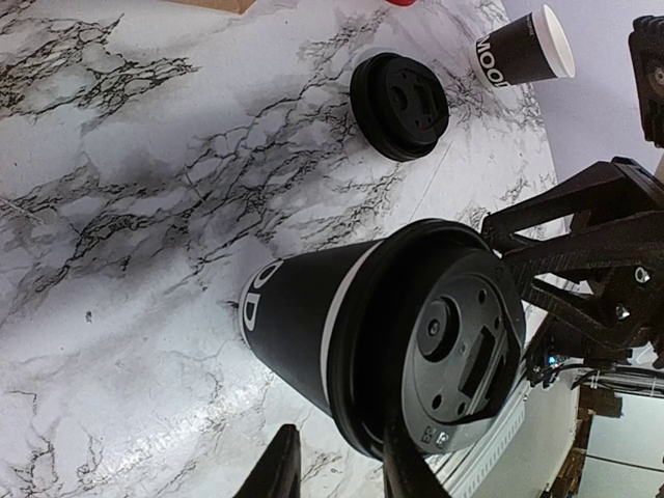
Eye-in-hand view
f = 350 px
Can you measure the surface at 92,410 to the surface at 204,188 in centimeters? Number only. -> 13.1
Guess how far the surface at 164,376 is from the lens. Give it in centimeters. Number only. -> 15.9
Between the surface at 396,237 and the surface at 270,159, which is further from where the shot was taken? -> surface at 270,159
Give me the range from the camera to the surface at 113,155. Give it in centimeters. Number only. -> 14.4
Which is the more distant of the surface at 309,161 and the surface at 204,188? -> surface at 309,161
